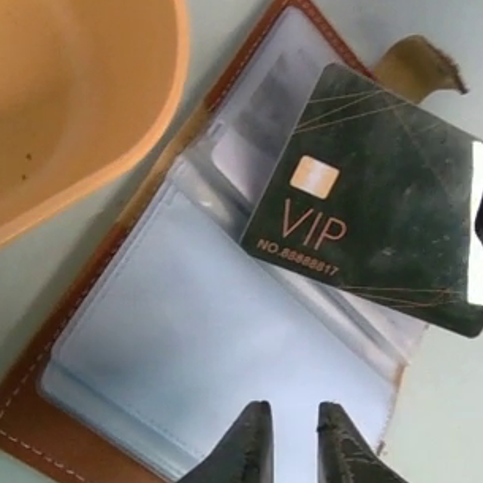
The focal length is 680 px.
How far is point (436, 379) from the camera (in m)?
0.24
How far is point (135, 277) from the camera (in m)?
0.16
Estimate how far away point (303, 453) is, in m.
0.19
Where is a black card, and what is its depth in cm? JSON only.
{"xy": [374, 192], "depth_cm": 18.5}
